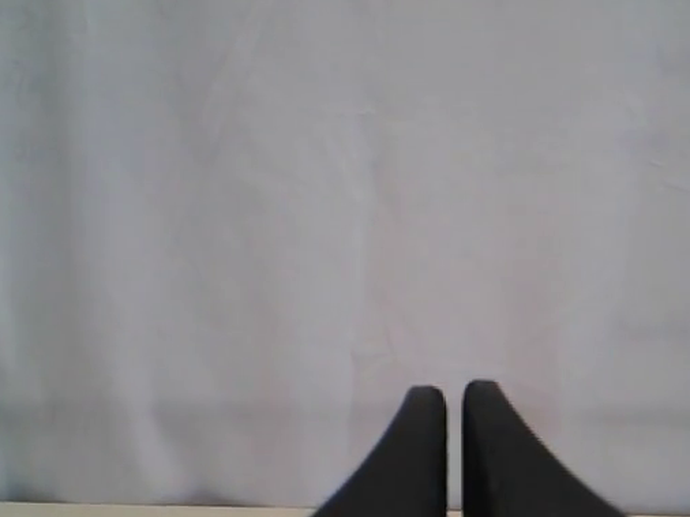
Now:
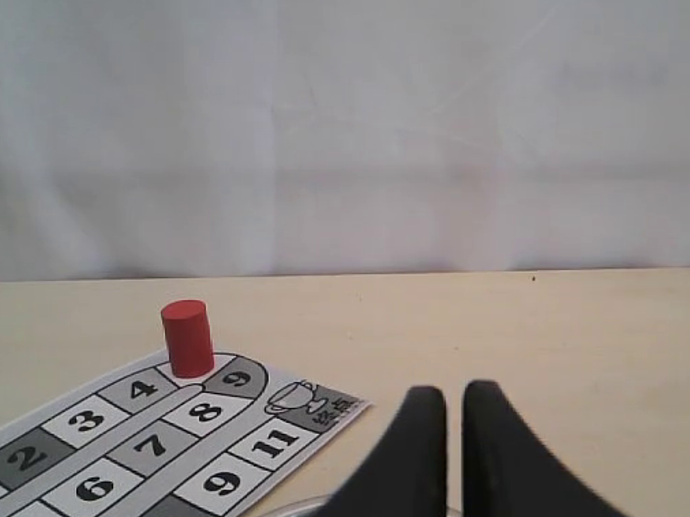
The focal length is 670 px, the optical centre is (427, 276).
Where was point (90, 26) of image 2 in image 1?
[206, 284]
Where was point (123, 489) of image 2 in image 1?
out of view
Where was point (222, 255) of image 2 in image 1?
[295, 485]
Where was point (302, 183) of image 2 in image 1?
[374, 419]
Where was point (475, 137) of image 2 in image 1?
[537, 381]
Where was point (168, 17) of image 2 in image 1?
[272, 277]
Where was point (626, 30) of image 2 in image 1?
[676, 293]
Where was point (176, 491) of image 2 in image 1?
out of view
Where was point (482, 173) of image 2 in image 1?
[544, 415]
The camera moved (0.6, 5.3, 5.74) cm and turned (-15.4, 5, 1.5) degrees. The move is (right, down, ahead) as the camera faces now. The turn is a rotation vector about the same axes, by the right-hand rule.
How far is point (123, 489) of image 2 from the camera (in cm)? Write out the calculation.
Match in image 1: out of view, so can't triangulate
Depth by eye ≈ 42.5 cm
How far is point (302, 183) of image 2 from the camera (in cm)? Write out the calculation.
Match in image 1: (374, 419)
Lens distortion: small
With the camera's turn undone = (374, 419) rotated by (15.4, -5, -1.5) degrees = (317, 239)
Disparity in y = 239 − 183 = 56 px
Pixels from centre = 239 − 276 = -37 px
Depth = (focal length × move down − pixels from centre × move ahead) / disparity = (670 × 5.3 − (-37) × 5.74) / 56 = (3551 − (-212.38)) / 56 = 3763.38 / 56 = 67.2 cm
